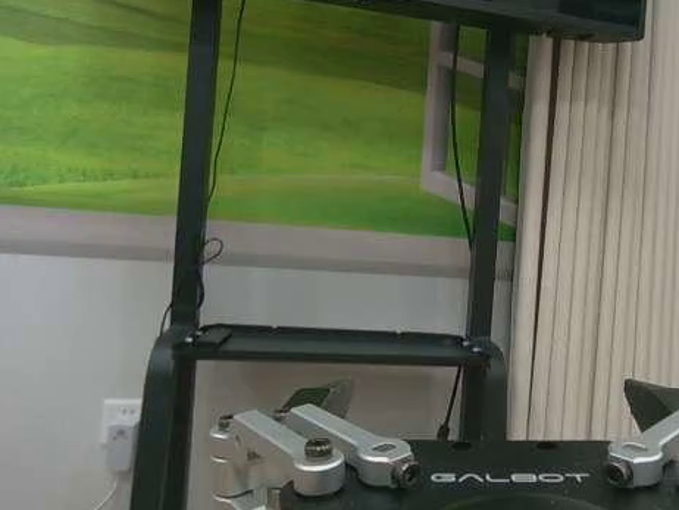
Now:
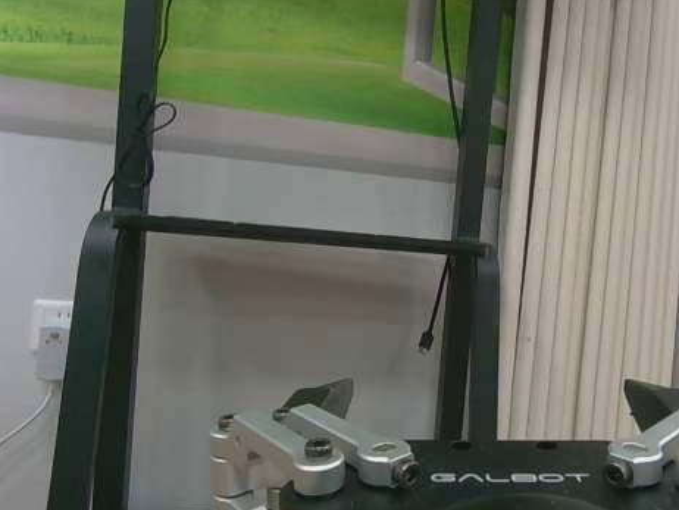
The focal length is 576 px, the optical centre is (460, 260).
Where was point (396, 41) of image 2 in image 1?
[414, 155]
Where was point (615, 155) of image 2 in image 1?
[615, 252]
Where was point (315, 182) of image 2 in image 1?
[344, 285]
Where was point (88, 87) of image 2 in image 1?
[151, 215]
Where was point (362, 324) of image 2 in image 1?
[388, 409]
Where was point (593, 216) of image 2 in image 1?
[596, 309]
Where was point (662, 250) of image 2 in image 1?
[663, 337]
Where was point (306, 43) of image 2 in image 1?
[334, 163]
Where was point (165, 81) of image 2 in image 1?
[213, 205]
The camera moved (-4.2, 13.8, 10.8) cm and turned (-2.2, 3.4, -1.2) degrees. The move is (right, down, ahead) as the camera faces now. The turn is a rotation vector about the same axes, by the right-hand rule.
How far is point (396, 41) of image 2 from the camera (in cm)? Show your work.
Match in image 1: (414, 155)
Lens distortion: small
With the camera's turn undone = (414, 155) rotated by (2.2, -3.4, 1.2) degrees = (381, 130)
Shift in y = 130 - 41 = 89 px
Pixels from centre = 130 - 260 = -130 px
Depth = (focal length × move down - pixels from centre × move ahead) / shift = (576 × 13.8 - (-130) × 10.8) / 89 = (7948.8 - (-1404)) / 89 = 9352.8 / 89 = 105.1 cm
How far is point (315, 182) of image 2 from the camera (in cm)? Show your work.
Match in image 1: (344, 285)
Lens distortion: small
With the camera's turn undone = (344, 285) rotated by (2.2, -3.4, 1.2) degrees = (308, 260)
Shift in y = 260 - 182 = 78 px
Pixels from centre = 260 - 260 = 0 px
Depth = (focal length × move down - pixels from centre × move ahead) / shift = (576 × 13.8 - 0 × 10.8) / 78 = (7948.8 - 0) / 78 = 7948.8 / 78 = 101.9 cm
